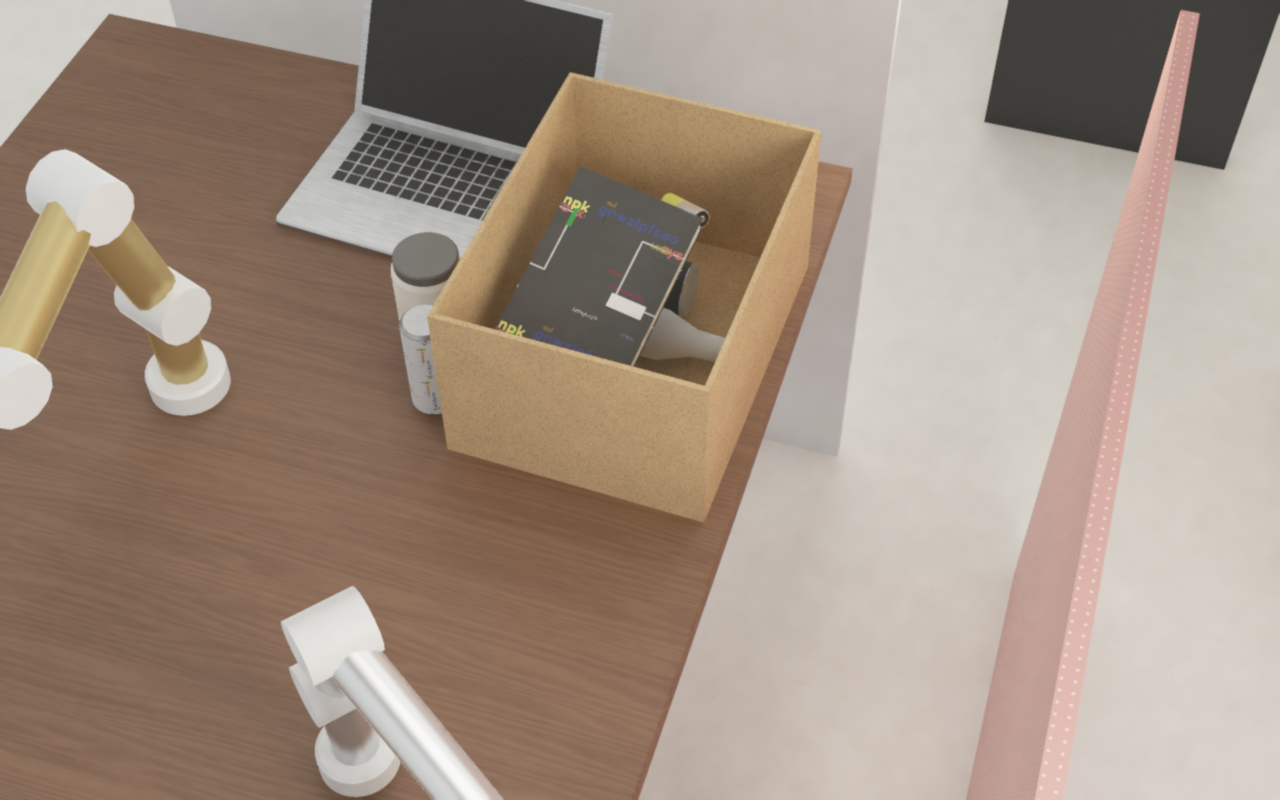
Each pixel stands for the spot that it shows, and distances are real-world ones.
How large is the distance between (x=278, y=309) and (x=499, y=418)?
0.375 meters

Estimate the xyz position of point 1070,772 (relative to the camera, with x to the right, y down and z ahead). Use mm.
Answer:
(636, 551, 2500)

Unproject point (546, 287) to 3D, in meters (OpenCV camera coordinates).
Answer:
(-0.101, -0.121, 1.826)

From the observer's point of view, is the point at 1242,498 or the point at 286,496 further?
the point at 1242,498

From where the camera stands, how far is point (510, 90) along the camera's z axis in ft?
7.017

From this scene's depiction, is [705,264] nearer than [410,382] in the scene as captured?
No

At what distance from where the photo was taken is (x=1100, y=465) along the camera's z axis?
1.463 metres

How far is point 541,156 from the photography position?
1.908 meters

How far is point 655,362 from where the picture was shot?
6.410ft

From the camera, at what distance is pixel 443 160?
84.94 inches

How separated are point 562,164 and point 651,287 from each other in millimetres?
247

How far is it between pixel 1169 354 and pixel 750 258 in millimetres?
1255

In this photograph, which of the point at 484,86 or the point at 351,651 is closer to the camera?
the point at 351,651

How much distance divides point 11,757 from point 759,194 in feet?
3.317

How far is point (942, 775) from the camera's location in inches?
98.36

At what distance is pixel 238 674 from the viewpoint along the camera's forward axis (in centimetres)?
170.1

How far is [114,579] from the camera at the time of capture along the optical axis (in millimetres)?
1774

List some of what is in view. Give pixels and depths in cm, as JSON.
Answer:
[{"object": "book", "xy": [602, 270], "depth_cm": 183.5}]
